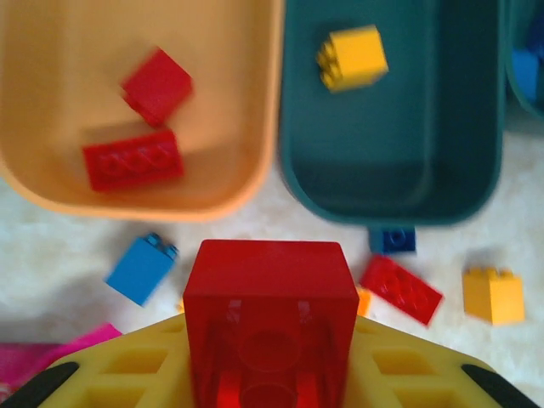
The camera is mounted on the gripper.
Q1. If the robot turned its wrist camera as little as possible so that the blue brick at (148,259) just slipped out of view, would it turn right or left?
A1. Right

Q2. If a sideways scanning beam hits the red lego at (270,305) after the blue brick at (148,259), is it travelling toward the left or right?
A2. Right

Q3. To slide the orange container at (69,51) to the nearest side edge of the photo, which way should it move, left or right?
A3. Left

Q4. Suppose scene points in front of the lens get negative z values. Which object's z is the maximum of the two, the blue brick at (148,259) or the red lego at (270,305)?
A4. The red lego

